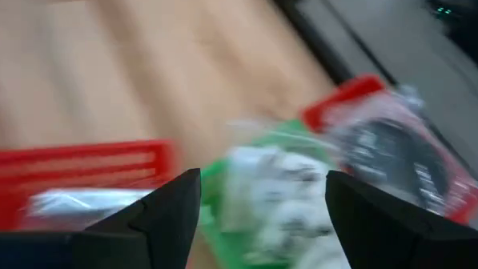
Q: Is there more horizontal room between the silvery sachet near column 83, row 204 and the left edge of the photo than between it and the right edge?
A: no
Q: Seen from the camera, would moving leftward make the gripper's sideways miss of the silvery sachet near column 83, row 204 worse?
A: no
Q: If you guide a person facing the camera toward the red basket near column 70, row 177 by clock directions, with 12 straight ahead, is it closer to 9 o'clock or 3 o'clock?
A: 3 o'clock
